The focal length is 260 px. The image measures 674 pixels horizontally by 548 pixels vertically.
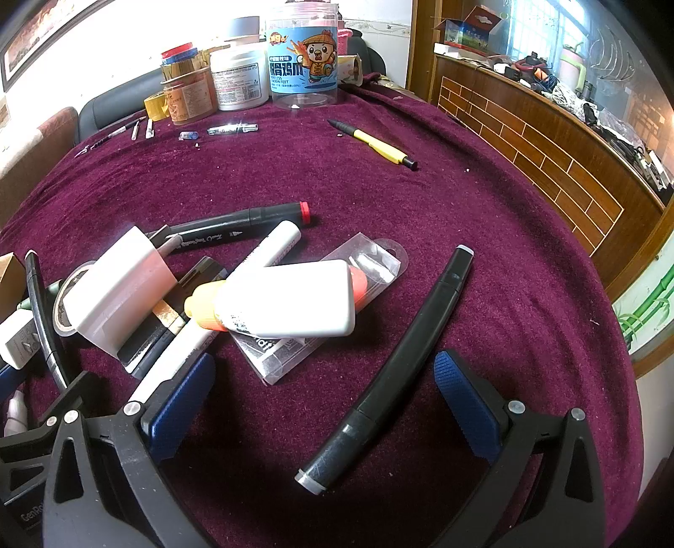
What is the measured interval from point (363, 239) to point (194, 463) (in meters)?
0.14

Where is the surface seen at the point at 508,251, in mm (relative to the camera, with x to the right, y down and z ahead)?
(133, -18, 152)

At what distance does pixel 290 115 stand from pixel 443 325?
307mm

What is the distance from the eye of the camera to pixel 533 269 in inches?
5.54

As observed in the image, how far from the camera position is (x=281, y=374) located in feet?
0.35

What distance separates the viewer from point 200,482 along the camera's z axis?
2.98 inches

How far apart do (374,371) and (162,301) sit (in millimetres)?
105

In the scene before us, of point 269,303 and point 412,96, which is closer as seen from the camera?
point 269,303

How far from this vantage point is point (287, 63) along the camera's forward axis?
24.9 centimetres

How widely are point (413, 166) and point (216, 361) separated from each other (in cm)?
21.1

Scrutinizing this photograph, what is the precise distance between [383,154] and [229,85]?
0.26m

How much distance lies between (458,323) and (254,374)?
0.10 meters

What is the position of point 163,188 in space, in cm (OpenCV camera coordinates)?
(-15.0, -8.2, 20.0)

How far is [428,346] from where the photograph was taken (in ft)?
0.34

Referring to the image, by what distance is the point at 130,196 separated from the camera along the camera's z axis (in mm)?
198

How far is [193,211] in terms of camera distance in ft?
0.58

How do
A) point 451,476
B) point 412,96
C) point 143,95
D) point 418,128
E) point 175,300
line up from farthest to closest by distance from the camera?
point 143,95
point 412,96
point 418,128
point 175,300
point 451,476

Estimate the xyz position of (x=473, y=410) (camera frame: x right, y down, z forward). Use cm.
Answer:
(5.1, 4.6, 6.9)

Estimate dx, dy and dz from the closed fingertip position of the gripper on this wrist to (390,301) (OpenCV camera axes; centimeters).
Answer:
(3.3, -2.4, 0.2)

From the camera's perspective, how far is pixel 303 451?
0.09 metres

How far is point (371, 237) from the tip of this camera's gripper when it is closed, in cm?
7.2

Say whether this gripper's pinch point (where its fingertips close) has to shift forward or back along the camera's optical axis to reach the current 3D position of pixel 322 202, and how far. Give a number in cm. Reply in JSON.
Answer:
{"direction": "forward", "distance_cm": 4.9}

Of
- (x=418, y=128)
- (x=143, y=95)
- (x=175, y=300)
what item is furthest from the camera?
(x=143, y=95)

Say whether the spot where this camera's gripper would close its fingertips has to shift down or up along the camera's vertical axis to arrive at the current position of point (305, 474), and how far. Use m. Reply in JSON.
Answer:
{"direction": "down", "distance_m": 0.034}

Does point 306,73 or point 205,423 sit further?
point 306,73

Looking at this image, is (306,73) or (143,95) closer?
(306,73)

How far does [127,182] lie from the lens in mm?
216
